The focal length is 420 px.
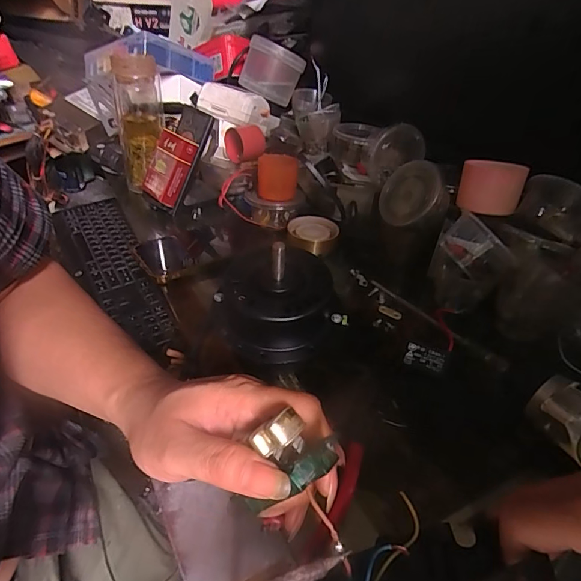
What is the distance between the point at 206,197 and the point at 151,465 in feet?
1.47

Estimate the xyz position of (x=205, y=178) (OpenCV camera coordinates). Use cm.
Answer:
(-13.3, -17.3, 65.3)

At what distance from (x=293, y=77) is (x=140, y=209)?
305mm

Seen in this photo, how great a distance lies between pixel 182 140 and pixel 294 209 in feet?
0.55

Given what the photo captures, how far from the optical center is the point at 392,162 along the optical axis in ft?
1.87

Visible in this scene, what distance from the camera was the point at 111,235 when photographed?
0.73m

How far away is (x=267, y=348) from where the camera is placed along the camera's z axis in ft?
1.07

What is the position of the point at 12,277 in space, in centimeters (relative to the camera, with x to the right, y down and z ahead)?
(-22.4, -1.0, 33.2)

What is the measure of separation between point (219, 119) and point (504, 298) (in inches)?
17.16

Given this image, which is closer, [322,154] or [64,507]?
[64,507]

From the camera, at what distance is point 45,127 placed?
2.435ft

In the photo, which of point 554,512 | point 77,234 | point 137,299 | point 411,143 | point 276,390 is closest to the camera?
point 554,512

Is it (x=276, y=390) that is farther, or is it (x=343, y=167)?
(x=343, y=167)

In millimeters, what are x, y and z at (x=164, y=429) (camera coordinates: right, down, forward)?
(-72, 79, 235)

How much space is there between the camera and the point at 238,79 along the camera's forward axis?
0.68 m

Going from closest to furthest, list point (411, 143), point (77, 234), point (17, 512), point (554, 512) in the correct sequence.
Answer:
point (554, 512) → point (17, 512) → point (411, 143) → point (77, 234)

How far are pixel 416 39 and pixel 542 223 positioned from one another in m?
0.75

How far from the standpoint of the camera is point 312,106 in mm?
676

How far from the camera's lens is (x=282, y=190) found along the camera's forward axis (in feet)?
1.83

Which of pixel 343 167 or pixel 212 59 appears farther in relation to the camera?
pixel 212 59

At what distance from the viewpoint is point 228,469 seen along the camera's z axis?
20.8cm

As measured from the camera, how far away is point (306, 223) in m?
0.55

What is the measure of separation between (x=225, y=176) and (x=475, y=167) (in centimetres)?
32.4
